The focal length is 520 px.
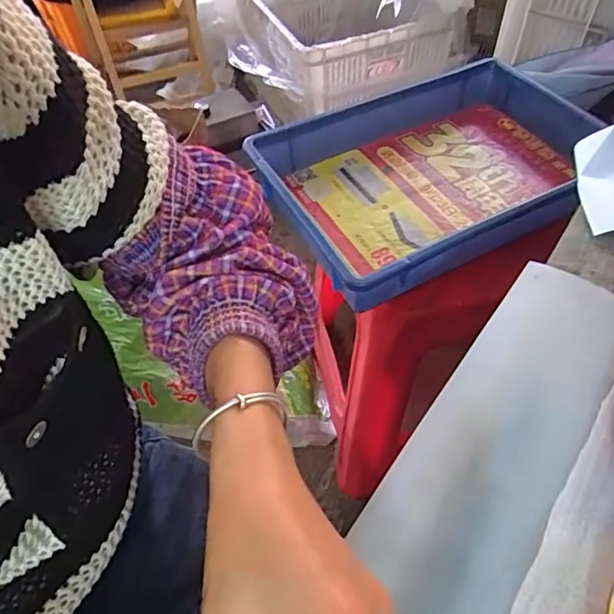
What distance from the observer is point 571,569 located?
279 mm

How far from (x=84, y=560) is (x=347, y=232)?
456 mm

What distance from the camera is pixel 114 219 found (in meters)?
0.271

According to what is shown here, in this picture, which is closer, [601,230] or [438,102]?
[601,230]

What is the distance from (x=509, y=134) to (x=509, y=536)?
66.3 centimetres

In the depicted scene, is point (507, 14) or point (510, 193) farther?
point (507, 14)

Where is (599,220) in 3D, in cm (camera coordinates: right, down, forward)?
(25.4, -7.6, 43.5)

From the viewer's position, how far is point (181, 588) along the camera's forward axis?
0.371m

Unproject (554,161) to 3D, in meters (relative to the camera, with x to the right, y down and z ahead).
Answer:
(0.358, -0.212, 0.726)

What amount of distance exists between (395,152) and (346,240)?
0.202m

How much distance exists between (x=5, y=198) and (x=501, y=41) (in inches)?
56.19

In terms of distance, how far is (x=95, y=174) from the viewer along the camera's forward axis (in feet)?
0.813

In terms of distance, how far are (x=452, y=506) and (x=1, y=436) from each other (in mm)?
234

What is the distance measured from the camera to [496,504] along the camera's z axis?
0.298m

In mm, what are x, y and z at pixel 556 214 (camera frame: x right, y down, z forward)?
(292, -109, 590)

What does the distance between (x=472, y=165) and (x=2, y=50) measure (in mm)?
657

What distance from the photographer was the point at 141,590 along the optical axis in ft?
1.188

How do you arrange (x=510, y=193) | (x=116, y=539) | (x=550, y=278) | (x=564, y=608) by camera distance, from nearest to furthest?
(x=564, y=608)
(x=116, y=539)
(x=550, y=278)
(x=510, y=193)

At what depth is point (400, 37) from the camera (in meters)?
1.285

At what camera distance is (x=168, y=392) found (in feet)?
2.775

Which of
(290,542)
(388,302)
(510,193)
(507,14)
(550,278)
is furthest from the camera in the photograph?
(507,14)

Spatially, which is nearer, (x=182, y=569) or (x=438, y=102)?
(x=182, y=569)

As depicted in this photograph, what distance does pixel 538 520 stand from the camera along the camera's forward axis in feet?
0.951
